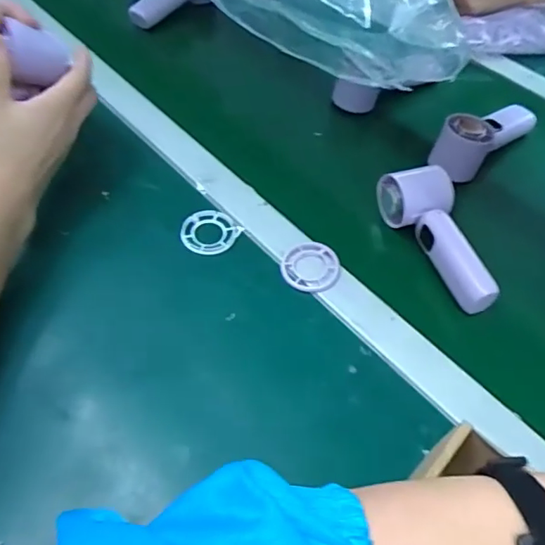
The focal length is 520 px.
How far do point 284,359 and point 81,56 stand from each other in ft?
1.109

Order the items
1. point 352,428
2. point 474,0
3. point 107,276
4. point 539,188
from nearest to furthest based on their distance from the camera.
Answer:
point 352,428
point 107,276
point 539,188
point 474,0

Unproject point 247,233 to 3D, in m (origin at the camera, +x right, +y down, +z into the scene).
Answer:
(-0.025, -0.039, 0.514)

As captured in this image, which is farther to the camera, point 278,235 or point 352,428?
point 278,235

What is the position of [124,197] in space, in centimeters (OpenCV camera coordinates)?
(-15.6, -7.9, 54.0)

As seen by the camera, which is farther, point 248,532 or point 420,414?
point 420,414

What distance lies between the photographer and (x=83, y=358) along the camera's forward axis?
420mm

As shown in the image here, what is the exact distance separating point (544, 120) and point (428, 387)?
0.432m

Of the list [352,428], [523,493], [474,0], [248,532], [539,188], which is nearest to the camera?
[248,532]

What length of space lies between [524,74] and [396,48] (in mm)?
552

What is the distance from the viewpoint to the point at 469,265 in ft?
1.521

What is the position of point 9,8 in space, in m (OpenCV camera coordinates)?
(-0.244, -0.245, 0.469)

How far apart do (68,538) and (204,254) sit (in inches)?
12.93

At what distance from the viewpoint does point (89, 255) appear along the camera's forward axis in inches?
18.78

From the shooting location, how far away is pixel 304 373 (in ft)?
1.398

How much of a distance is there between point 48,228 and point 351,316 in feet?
0.951

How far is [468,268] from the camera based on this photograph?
0.463 metres

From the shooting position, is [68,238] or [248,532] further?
[68,238]

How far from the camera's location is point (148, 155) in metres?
0.579

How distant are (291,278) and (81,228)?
207 mm

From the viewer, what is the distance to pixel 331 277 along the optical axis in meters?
0.479

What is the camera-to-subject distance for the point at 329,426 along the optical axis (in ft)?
1.307

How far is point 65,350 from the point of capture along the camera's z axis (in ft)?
1.392
